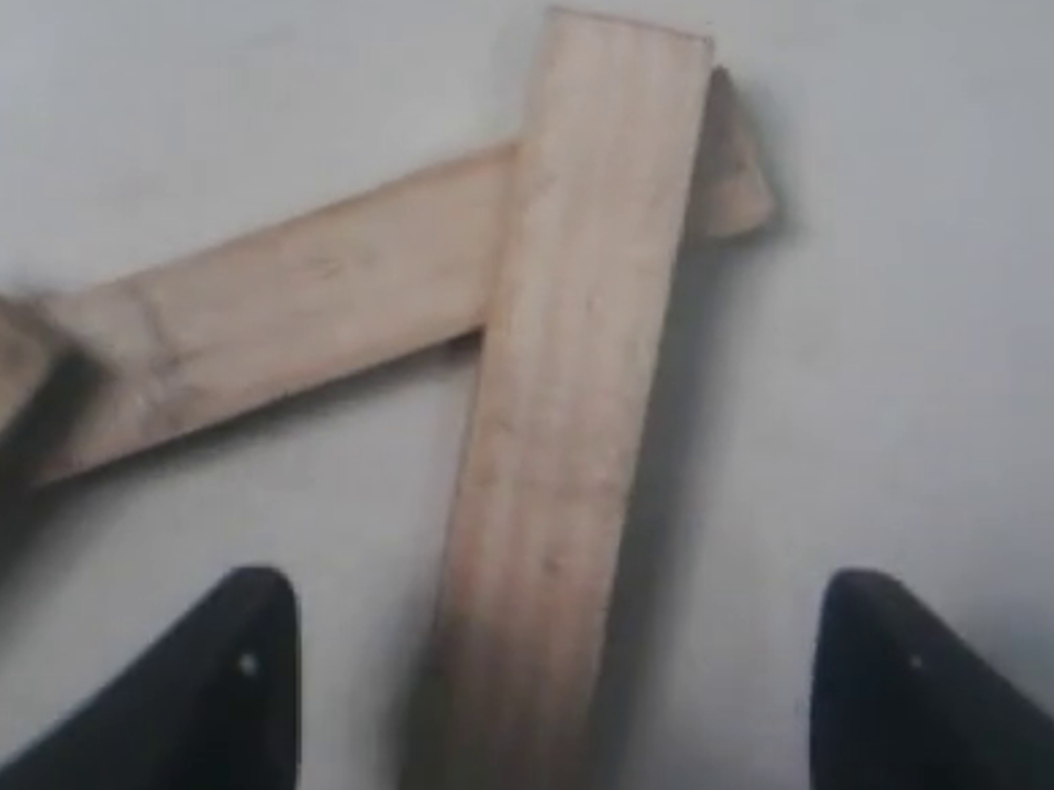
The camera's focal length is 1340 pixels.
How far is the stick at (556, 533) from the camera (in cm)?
13.5
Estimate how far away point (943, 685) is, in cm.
9.5
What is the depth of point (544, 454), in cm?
13.3
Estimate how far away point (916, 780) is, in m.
0.092
